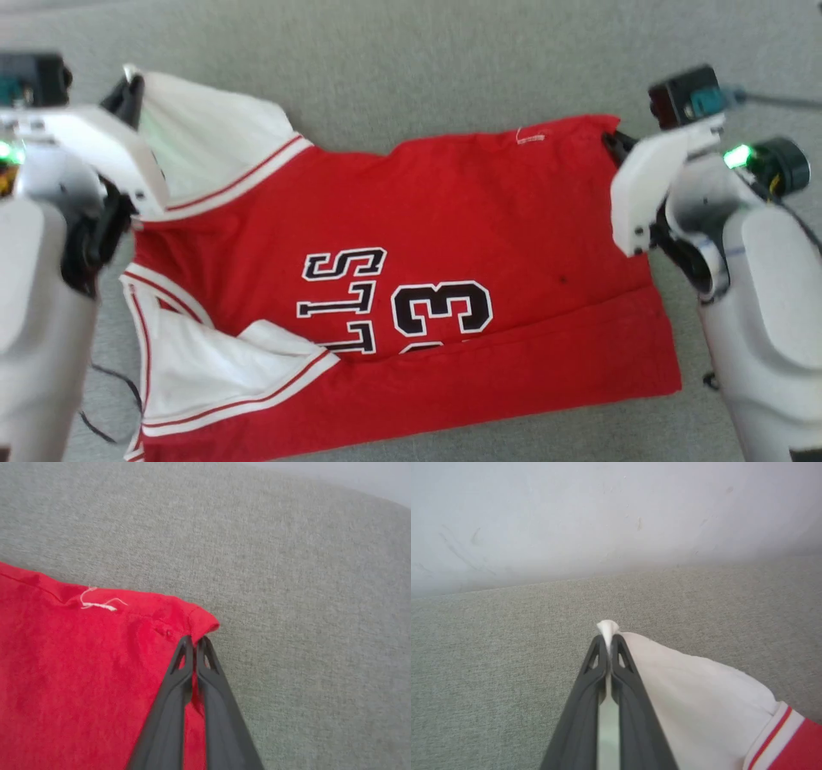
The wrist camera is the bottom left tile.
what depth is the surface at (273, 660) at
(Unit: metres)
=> ~0.149 m
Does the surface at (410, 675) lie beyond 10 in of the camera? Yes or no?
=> no
